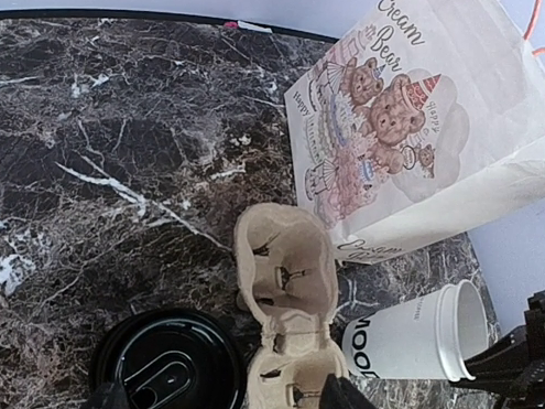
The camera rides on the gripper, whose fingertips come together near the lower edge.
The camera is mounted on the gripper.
Seen from the wrist camera, the cardboard cup carrier at 287,283 is offset from the fingertips by 62 mm right.
The left/right gap between the gripper fingers and the printed paper bag at 425,131 measures 159 mm right.
Depth-wise, along the approach, the cardboard cup carrier at 287,283 lies in front of the fingers by 215 mm.
When the outer cup at 417,338 and the round black lid at 175,361 are compared by distance to the fingertips, the closer is the round black lid.
The approach-axis offset between the TCP and the printed paper bag at 425,131 is 197 mm.
In the gripper's frame, the printed paper bag at 425,131's up/down displacement from the approach line is 30 mm up.
